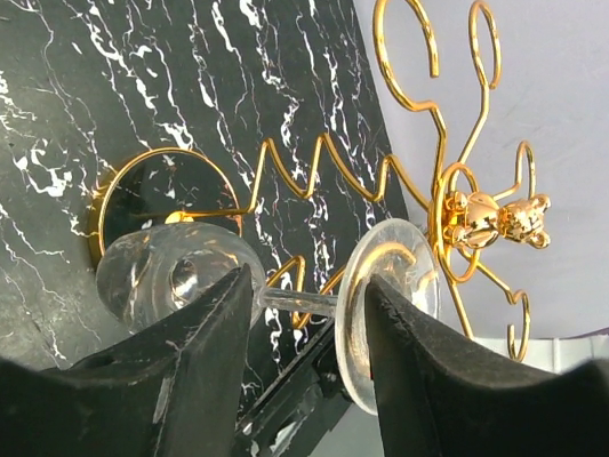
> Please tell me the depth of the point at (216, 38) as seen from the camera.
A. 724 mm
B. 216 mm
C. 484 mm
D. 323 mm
C
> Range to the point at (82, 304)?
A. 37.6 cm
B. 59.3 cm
A
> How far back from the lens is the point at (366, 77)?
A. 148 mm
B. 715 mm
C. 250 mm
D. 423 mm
B
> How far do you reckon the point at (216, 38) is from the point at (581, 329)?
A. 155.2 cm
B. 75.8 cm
B
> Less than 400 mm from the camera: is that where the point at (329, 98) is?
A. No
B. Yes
A
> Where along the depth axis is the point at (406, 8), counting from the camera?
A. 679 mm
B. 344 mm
A
